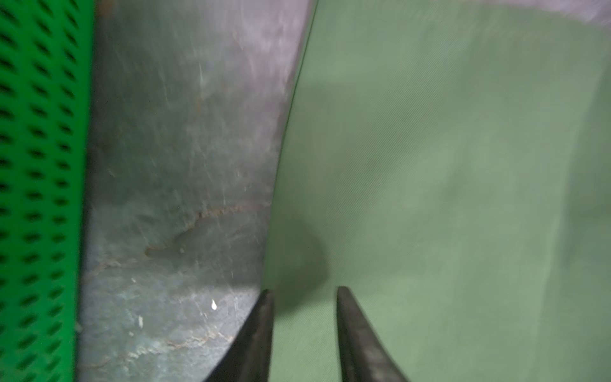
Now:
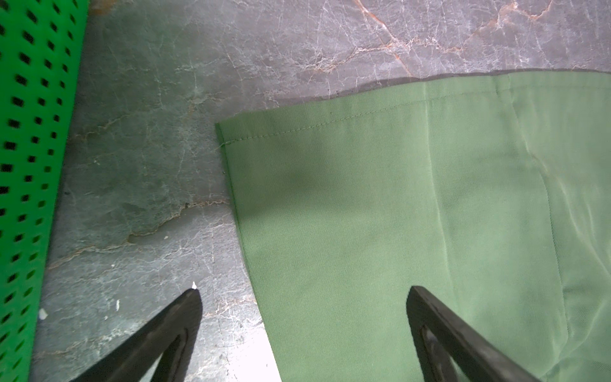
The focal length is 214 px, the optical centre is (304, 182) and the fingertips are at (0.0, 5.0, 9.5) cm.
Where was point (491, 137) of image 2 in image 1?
out of view
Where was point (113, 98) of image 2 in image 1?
[122, 103]
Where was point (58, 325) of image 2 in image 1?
[91, 339]
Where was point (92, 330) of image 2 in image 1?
[120, 347]
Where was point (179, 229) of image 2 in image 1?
[194, 242]
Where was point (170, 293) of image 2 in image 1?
[190, 312]
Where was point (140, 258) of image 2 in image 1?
[158, 273]
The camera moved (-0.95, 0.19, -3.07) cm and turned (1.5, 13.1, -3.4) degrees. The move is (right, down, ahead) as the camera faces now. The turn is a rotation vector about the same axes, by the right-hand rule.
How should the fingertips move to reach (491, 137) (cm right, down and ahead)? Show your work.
Match in image 1: out of view, so can't triangulate
Depth by eye ≈ 18.2 cm
Right of the camera ≈ 15.9 cm
Down from the camera ≈ -3.6 cm
From the fingertips = (right, down, depth) − fingertips = (15.9, -3.6, 18.2) − (0.0, 5.0, 9.5) = (15.9, -8.6, 8.7) cm
Between the fingers? no
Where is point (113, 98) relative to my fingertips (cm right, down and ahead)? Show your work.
Match in image 1: (122, 103)
Lens distortion: small
Corrected for the turn = (122, 103) rotated by (-1.5, -13.1, 3.4) degrees = (25, 74)
Shift in x = 25 − 113 = -88 px
Pixels from centre = 25 − 304 = -279 px
Depth = (focal length × move right − pixels from centre × move ahead) ÷ shift = (214 × (-0.95) − (-279) × (-3.07)) ÷ (-88) = (-203.3 − 856.53) ÷ (-88) = -1059.83 ÷ (-88) = 12.0 cm
Right of the camera ≈ -10.8 cm
Down from the camera ≈ -4.4 cm
From the fingertips = (right, down, depth) − fingertips = (-10.8, -4.4, 12.0) − (0.0, 5.0, 9.5) = (-10.8, -9.4, 2.5) cm
Between the fingers? no
